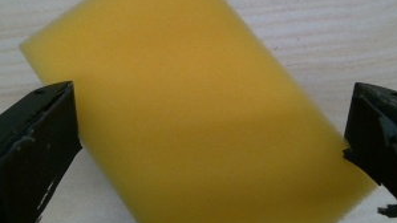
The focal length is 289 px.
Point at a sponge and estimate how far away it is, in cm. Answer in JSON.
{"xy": [184, 98], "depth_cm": 9.4}
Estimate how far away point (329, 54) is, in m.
0.138
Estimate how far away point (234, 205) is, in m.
0.087
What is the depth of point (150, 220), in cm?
8.7
